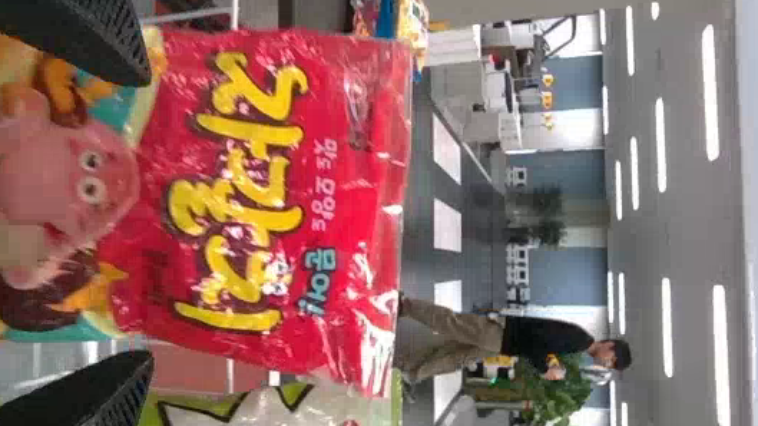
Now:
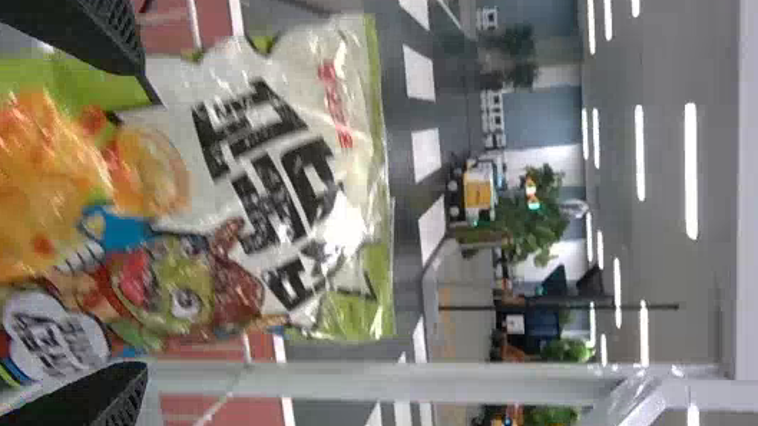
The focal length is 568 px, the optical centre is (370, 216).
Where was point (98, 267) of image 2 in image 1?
out of view
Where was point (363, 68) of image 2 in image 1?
[384, 425]
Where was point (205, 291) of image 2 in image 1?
out of view
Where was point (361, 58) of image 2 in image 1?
[384, 413]
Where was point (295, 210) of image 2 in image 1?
out of view
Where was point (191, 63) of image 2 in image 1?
[221, 422]
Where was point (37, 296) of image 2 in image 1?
out of view
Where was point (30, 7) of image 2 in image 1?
on the gripper
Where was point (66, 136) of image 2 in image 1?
out of view
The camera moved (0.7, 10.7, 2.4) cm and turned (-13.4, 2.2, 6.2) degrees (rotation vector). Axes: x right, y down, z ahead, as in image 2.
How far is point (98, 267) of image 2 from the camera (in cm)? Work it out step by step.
In image 1: out of view, so can't triangulate
Depth by eye ≈ 22.8 cm
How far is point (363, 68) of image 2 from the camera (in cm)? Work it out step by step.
In image 1: (384, 425)
Lens distortion: small
Without the rotation = (384, 425) rotated by (13.4, -2.2, -6.2) degrees = (376, 282)
Parallax in y = 282 − 68 = 214 px
Pixels from centre = 282 − 216 = 66 px
Depth = (focal length × move down − pixels from centre × move ahead) / parallax = (568 × 10.7 − 66 × 2.4) / 214 = (6077.6 − 158.4) / 214 = 5919.2 / 214 = 27.7 cm
